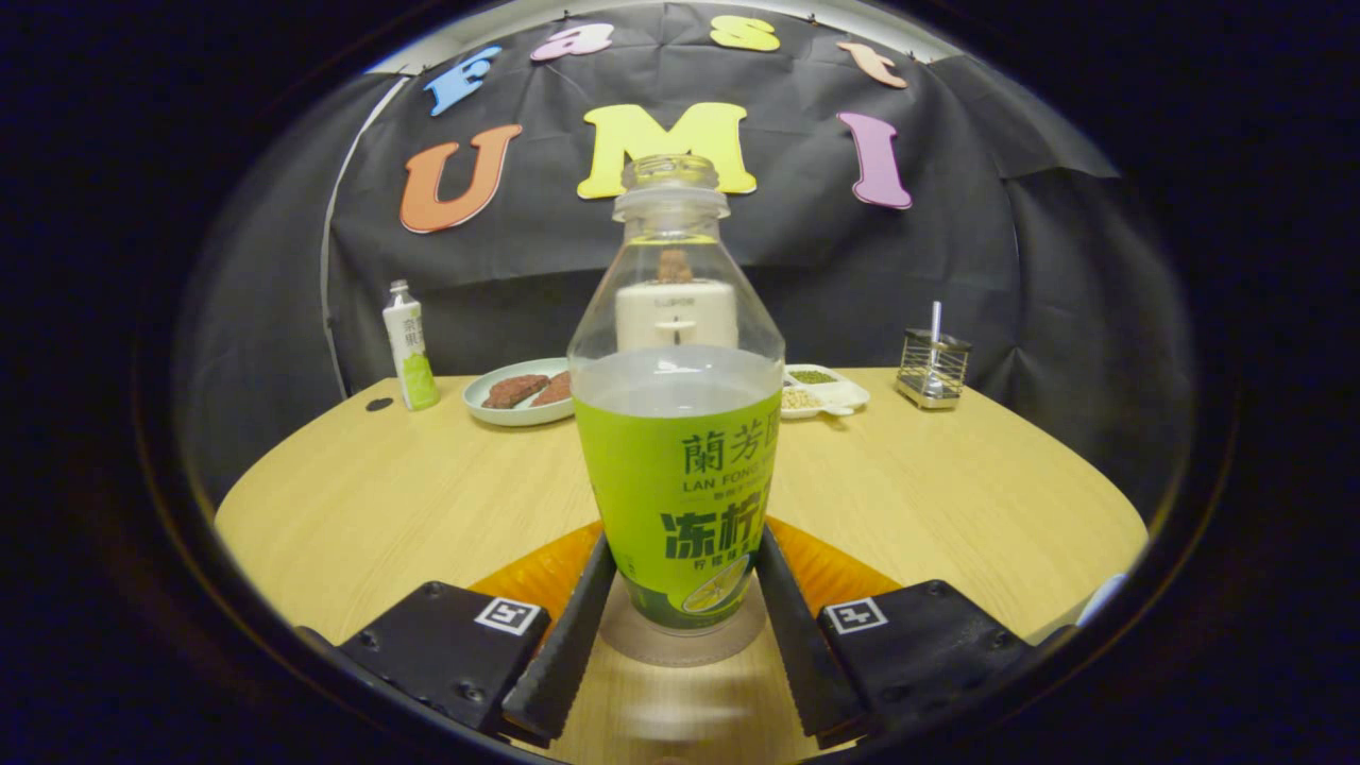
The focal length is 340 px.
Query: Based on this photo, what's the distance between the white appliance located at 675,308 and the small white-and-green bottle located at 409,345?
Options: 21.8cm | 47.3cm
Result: 47.3cm
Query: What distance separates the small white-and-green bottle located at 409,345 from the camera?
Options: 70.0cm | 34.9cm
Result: 34.9cm
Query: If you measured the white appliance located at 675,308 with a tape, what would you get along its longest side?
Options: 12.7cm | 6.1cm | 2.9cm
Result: 2.9cm
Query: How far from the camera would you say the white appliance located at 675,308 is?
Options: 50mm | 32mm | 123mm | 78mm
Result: 78mm
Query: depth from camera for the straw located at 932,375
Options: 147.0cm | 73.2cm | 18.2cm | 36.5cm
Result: 36.5cm
